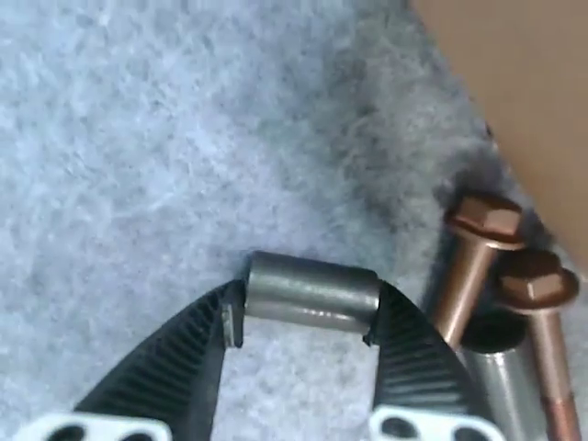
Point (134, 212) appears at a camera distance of 120 millimetres.
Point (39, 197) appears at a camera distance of 118 millimetres.
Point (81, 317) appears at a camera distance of 130 millimetres.
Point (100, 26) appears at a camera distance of 105 millimetres.
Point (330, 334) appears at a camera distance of 132 millimetres.
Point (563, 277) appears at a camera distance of 114 millimetres.
